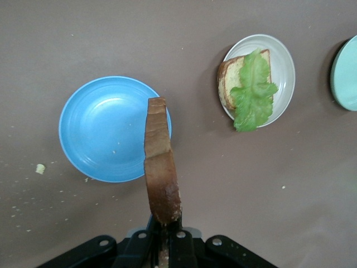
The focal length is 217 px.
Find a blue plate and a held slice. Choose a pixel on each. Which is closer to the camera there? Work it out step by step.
Blue plate: at (100, 128), depth ~ 40.2 cm
Held slice: at (160, 167), depth ~ 11.4 cm
Comparison: 11.4 < 40.2
Closer to the camera: held slice
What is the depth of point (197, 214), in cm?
51.9
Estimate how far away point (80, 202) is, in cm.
42.6
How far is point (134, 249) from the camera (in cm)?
10.2
